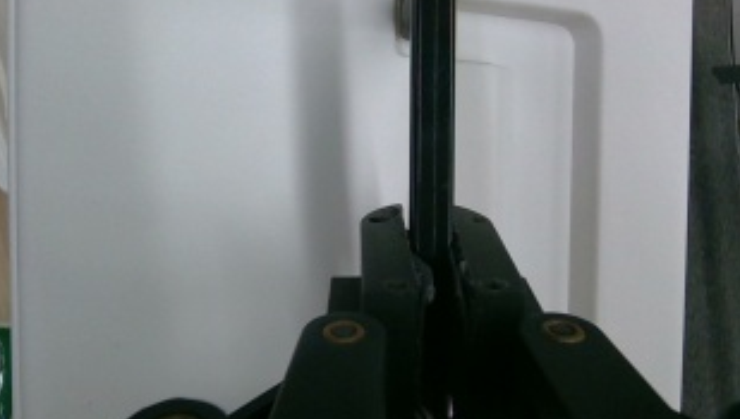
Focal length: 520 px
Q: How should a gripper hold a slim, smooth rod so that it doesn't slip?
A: Firmly, with even pressure on both sides
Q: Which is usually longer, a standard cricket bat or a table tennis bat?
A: A cricket bat
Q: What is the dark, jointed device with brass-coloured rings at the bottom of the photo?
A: A robot gripper
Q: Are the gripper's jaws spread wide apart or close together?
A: Close together
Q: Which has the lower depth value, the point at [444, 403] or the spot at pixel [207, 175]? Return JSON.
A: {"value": "point at [444, 403]"}
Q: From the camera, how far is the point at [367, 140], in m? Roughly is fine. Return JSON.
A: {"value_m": 0.14}
